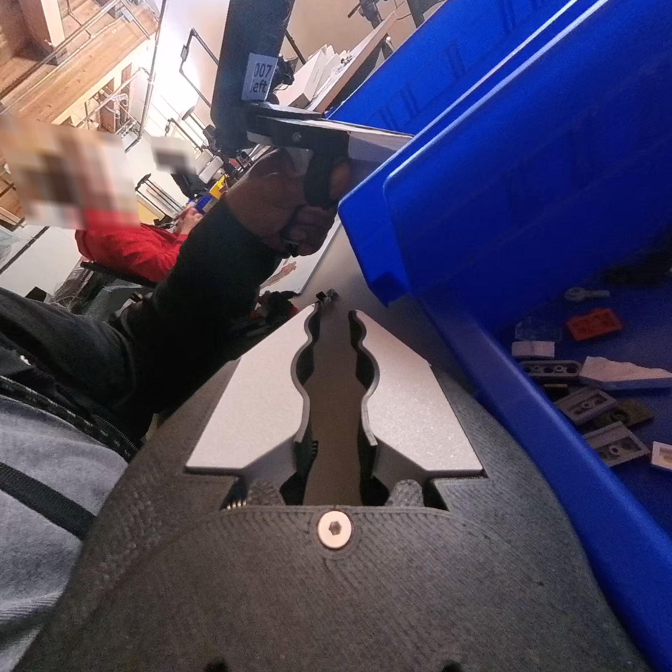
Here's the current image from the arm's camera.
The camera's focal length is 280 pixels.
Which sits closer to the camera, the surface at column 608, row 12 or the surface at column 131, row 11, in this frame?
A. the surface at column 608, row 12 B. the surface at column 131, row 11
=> A
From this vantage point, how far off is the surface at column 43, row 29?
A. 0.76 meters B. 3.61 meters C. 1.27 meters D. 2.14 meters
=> B
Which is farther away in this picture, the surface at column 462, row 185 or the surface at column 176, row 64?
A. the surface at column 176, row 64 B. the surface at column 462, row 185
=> A
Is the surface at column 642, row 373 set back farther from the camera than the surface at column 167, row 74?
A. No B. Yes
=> A
